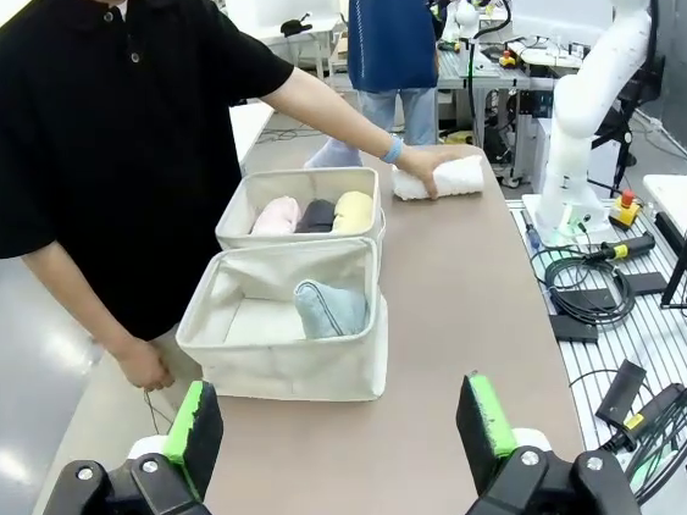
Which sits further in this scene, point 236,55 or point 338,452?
point 236,55

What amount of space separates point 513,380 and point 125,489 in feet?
2.049

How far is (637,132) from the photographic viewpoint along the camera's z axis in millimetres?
3075

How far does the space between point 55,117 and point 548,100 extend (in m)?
2.564

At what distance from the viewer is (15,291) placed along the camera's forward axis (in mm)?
2402

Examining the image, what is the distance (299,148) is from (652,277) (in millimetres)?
2945

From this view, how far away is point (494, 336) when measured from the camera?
2.241 feet

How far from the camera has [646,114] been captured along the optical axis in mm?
3233

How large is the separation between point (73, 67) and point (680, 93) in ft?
12.859

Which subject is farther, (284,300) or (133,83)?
(284,300)

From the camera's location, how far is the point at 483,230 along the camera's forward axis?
90.2cm

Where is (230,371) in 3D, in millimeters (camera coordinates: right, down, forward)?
(-160, 161, 599)

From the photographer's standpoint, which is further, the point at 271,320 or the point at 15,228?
the point at 271,320

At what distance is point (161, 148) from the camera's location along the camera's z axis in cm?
64.8

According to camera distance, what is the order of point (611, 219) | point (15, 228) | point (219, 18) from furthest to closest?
1. point (611, 219)
2. point (219, 18)
3. point (15, 228)

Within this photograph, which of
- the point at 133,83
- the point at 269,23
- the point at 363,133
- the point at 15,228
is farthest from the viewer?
the point at 269,23

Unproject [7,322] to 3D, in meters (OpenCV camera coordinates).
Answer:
(-2.074, 0.391, 2.160)

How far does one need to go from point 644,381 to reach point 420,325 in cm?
48.9

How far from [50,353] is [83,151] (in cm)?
193.5

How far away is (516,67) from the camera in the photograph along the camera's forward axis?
2.075m

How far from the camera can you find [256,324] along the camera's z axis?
2.451 ft

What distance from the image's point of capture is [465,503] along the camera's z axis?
481mm

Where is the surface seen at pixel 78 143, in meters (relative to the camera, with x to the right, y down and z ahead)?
(-0.376, -0.166, 0.539)
